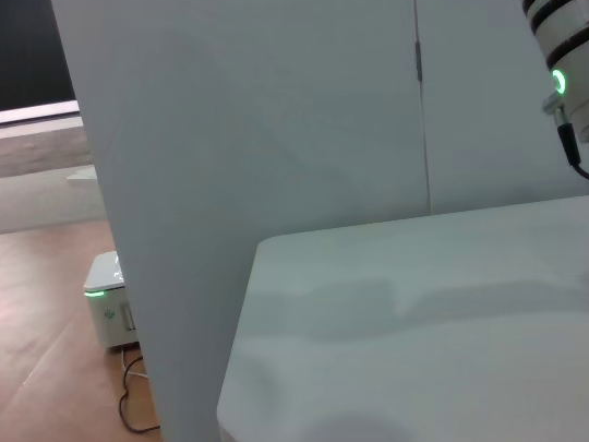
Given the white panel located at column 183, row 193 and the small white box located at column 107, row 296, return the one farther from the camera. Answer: Given the white panel located at column 183, row 193 and the small white box located at column 107, row 296, the farther one from the lens is the small white box.
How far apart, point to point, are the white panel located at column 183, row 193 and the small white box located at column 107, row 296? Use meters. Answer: A straight line from the white panel located at column 183, row 193 to the small white box located at column 107, row 296 would be 1.383 m long.
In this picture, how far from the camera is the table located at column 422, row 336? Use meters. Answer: In camera coordinates, the table located at column 422, row 336 has a depth of 0.507 m.
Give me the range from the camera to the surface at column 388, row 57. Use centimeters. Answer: Looking through the camera, the surface at column 388, row 57 is about 72.3 cm away.
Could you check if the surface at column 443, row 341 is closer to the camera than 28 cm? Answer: no
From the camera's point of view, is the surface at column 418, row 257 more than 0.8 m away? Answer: no
